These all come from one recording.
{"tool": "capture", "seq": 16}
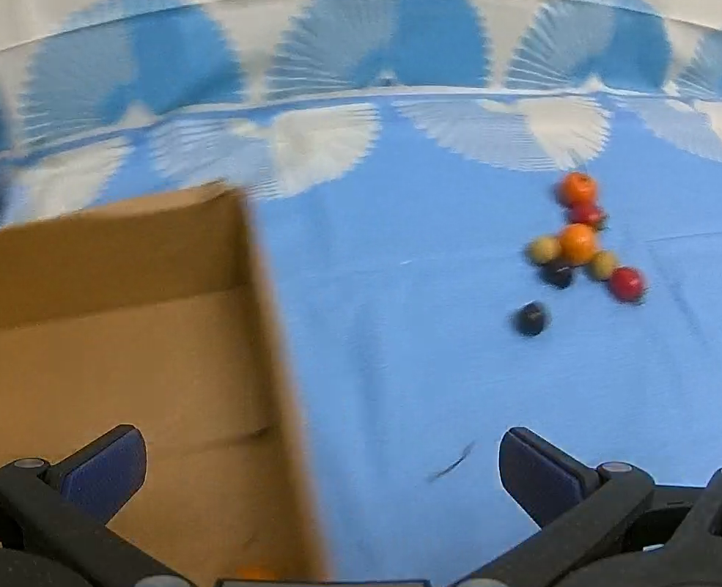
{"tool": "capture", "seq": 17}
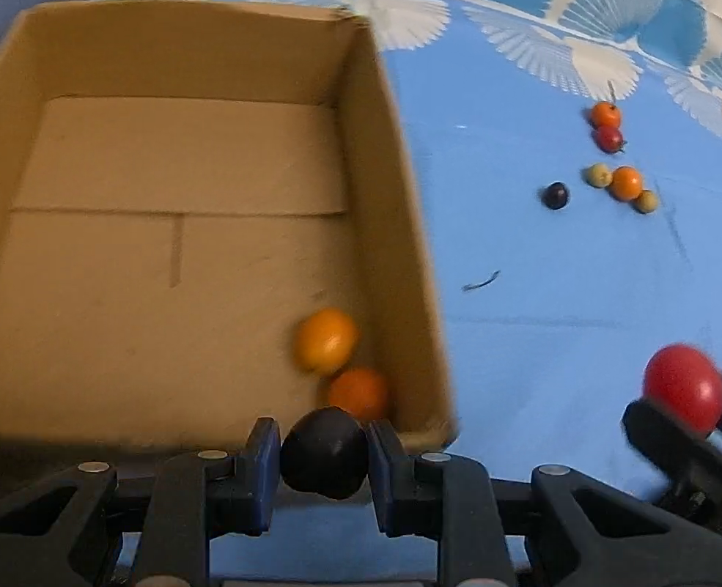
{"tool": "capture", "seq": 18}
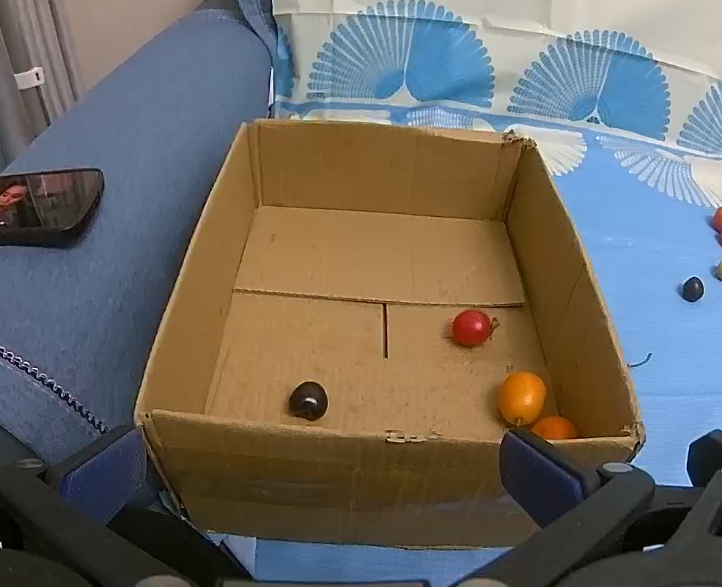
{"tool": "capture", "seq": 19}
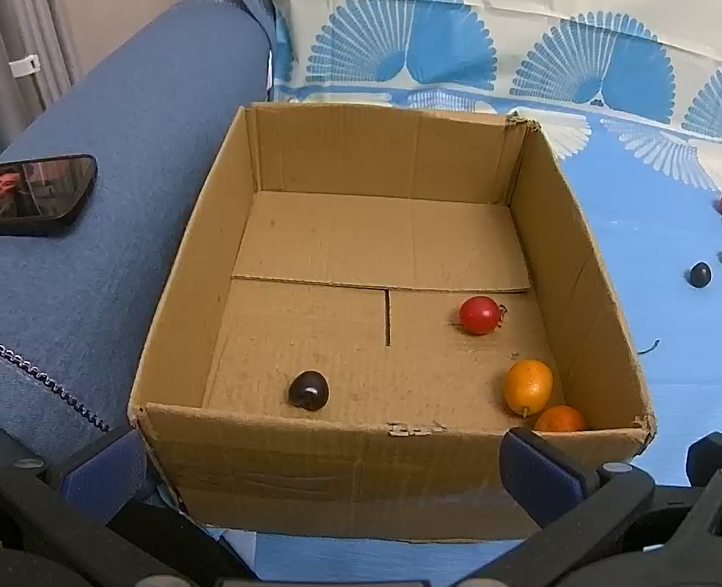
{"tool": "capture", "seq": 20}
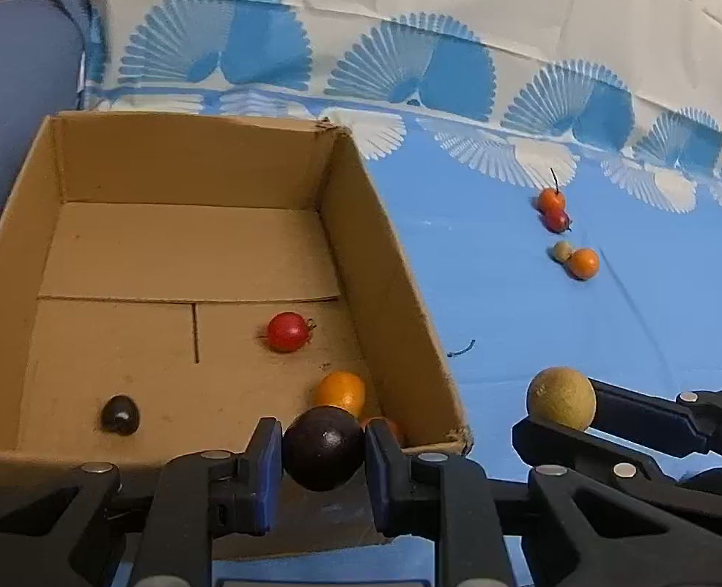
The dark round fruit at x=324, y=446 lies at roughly 13.6 centimetres from the camera.
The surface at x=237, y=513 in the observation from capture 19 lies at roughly 31.5 centimetres from the camera.
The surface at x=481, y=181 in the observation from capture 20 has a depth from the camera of 71.7 centimetres.
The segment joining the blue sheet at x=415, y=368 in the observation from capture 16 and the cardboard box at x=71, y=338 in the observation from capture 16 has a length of 26.8 centimetres.
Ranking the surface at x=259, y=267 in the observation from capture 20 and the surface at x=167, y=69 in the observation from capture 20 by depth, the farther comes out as the surface at x=167, y=69 in the observation from capture 20.
